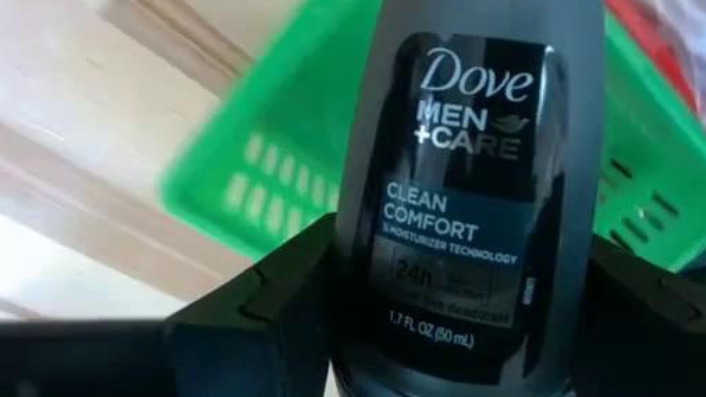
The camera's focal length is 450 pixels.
For this image, determine the depth of the dark Dove roll-on bottle at 489,137. Answer in cm. Reply in plain English.
Answer: Around 6.5 centimetres.
What's the image-vertical offset of the dark Dove roll-on bottle at 489,137 from the gripper's line in the wrist camera, in cm? Reply in plain English.
Answer: Go 3.5 centimetres up.
